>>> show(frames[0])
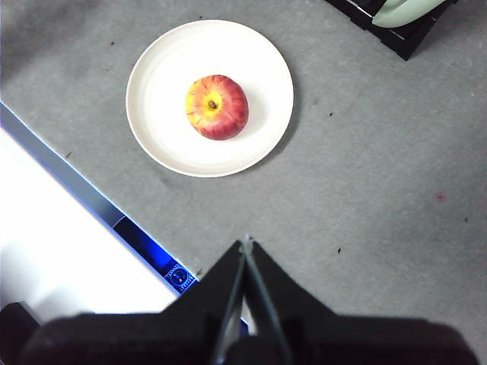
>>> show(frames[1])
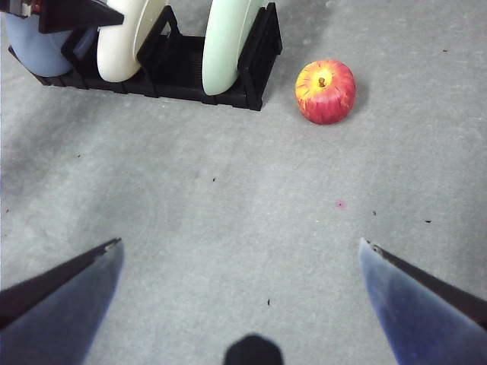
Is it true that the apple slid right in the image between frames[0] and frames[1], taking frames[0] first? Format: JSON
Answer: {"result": "yes"}
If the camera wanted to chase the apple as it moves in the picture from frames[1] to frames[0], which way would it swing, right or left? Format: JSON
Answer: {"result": "left"}
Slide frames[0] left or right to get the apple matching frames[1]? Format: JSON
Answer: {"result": "right"}
